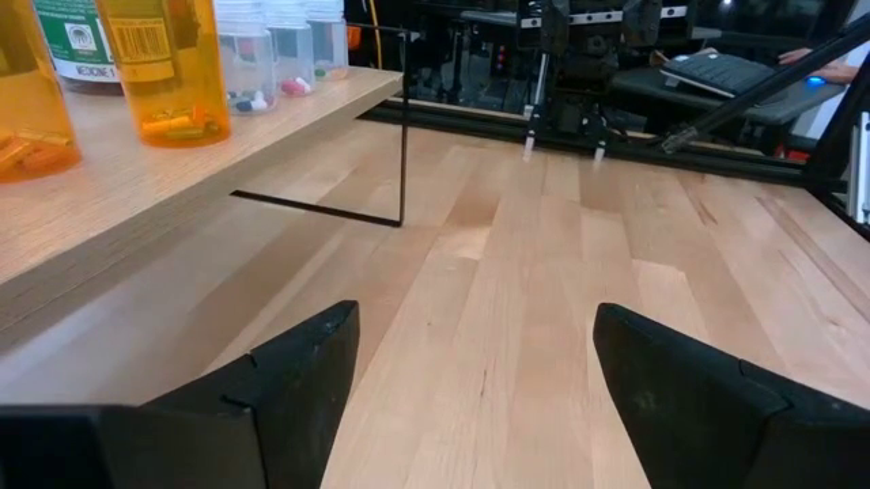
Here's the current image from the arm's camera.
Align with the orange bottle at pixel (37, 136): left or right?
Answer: Left.
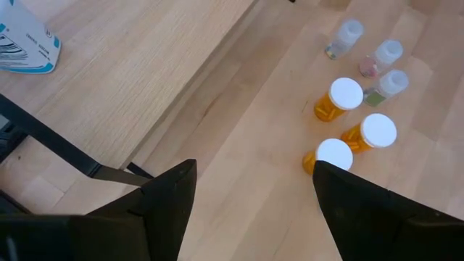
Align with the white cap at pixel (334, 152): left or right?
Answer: Right.
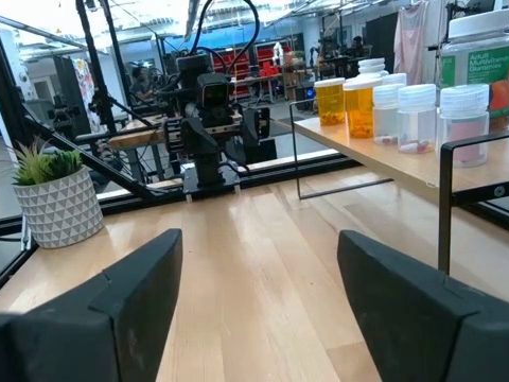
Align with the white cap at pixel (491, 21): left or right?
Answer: Right.
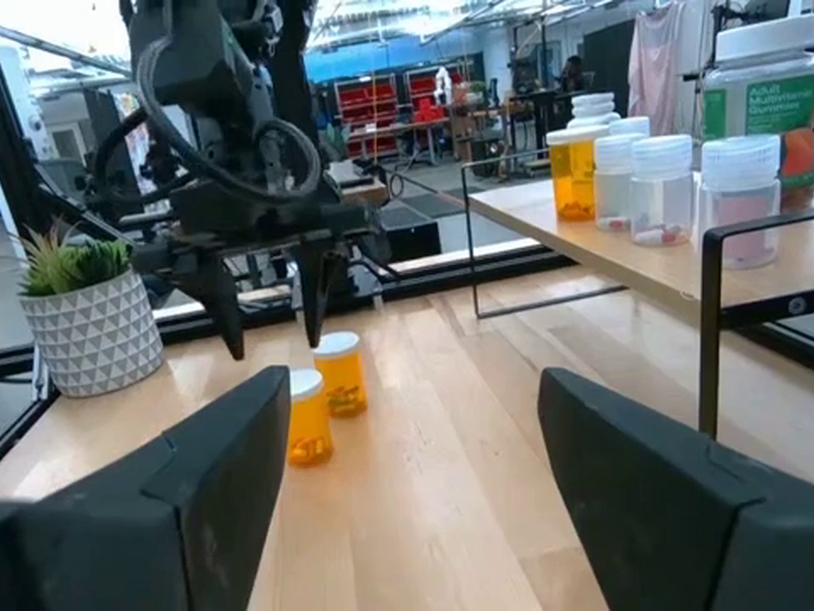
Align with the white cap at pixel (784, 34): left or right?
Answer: Right.
